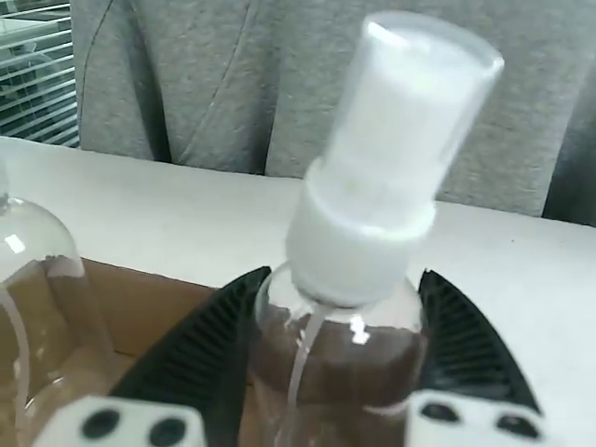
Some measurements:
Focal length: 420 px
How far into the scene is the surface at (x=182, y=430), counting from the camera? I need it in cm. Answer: 7.2 cm.
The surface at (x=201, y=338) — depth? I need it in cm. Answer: 10.0 cm.
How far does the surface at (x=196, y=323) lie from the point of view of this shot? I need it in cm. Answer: 10.5 cm.
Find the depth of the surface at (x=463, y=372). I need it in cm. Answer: 8.4 cm.
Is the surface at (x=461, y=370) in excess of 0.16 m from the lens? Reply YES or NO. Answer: NO.
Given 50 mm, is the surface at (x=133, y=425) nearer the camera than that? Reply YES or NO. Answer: NO.
